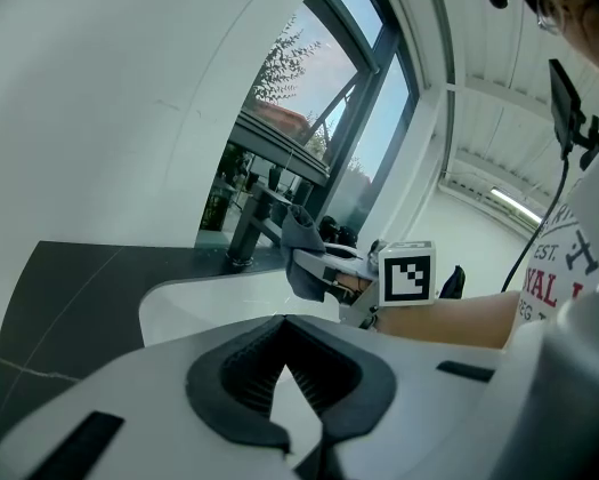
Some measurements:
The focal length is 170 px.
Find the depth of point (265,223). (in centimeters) 34 cm
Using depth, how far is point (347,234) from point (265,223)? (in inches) 52 in
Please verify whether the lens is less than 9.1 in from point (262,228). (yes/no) No
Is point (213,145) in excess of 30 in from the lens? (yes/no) No
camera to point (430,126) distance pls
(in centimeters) 134 cm
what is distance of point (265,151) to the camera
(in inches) 26 in
